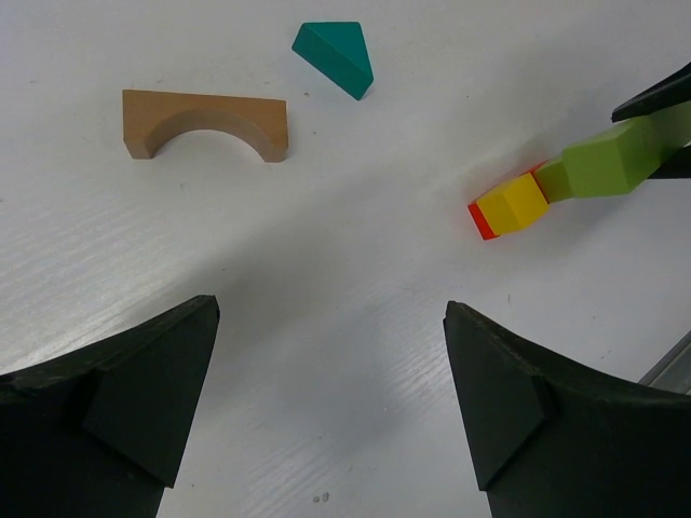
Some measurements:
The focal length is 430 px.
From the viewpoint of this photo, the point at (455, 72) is 11 in away.
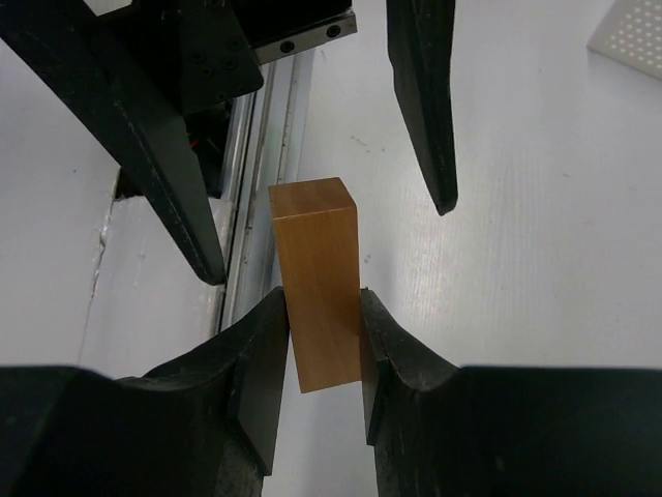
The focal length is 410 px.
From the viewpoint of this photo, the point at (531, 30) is 17 in away.
